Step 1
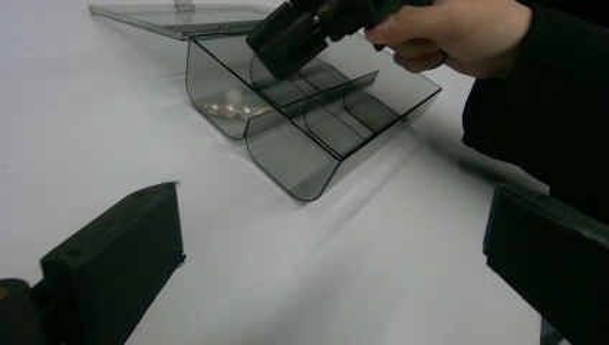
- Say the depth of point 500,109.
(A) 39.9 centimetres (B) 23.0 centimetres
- B
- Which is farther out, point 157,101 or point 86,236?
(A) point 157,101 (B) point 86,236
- A
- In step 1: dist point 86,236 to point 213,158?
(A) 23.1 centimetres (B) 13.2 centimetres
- B
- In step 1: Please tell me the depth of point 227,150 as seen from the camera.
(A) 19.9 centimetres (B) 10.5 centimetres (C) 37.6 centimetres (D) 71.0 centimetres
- A
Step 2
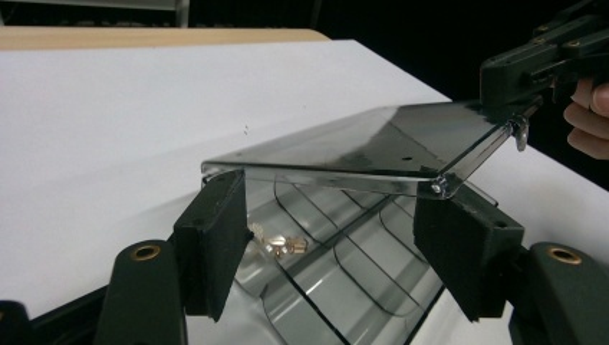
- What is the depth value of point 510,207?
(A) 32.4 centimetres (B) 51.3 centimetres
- A
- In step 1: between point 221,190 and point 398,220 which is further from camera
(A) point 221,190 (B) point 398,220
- B
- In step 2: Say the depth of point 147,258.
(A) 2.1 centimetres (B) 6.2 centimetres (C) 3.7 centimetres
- B
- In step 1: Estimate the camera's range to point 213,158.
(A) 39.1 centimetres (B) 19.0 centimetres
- B
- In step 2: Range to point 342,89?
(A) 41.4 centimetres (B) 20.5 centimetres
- A
